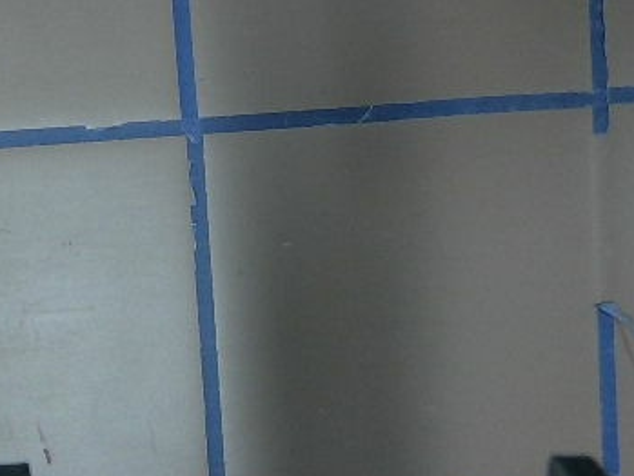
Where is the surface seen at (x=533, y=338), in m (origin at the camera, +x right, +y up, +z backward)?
(0.129, -0.060, -0.532)

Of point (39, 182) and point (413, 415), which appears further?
point (413, 415)

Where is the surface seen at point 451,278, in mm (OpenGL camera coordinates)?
(80, -24, -522)

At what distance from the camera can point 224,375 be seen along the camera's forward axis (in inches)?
20.26

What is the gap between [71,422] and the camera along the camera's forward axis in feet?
1.668

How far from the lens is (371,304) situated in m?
0.518

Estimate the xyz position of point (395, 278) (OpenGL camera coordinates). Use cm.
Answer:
(4.6, -2.4, -51.8)

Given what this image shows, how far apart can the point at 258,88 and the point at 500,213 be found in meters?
0.162

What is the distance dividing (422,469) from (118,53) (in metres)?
0.311

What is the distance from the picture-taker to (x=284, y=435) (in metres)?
0.524

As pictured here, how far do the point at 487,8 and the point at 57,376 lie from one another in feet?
1.109

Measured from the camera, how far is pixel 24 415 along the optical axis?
0.504 metres

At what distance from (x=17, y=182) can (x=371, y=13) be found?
9.14 inches

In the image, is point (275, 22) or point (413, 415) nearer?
point (275, 22)

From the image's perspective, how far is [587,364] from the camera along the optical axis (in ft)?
1.767

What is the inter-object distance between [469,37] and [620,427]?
0.255m

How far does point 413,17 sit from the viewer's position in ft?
1.630

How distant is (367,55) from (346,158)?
62 millimetres

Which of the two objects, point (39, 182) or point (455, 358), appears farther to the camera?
point (455, 358)

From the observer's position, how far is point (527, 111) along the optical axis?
1.680 feet

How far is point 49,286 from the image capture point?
495mm
